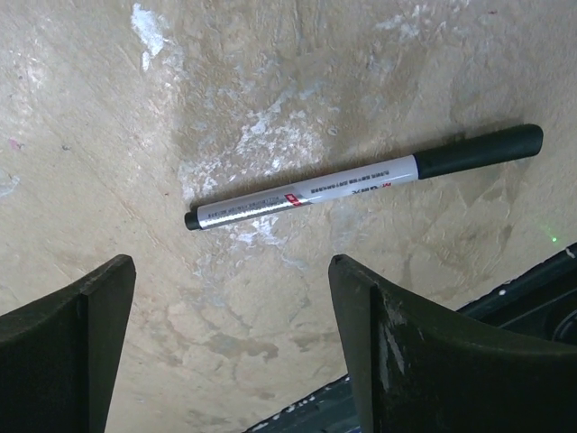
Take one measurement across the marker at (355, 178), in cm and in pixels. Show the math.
Physical size ≈ 14.1 cm
Opposite edges: (184, 217), (542, 137)
Size in pixels = √((542 − 184)² + (217 − 137)²) = 367 px
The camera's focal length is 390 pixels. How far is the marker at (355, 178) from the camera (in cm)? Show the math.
Depth = focal length × physical size / size in pixels = 390 × 14.1 / 367 = 15.0 cm
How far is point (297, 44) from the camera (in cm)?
13.3
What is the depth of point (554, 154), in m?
0.151
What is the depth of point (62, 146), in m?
0.169
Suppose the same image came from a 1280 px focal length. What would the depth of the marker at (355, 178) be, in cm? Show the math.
Depth = focal length × physical size / size in pixels = 1280 × 14.1 / 367 = 49.2 cm
